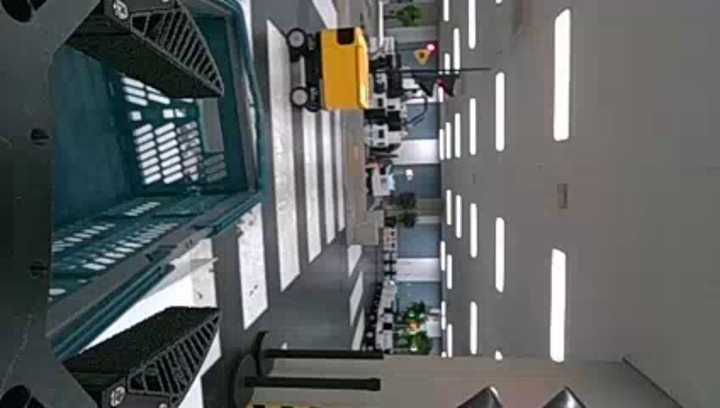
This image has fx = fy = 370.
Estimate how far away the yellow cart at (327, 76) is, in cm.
327.9
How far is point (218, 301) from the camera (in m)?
2.074
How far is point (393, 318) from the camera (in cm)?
1000.5
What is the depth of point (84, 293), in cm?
20.2
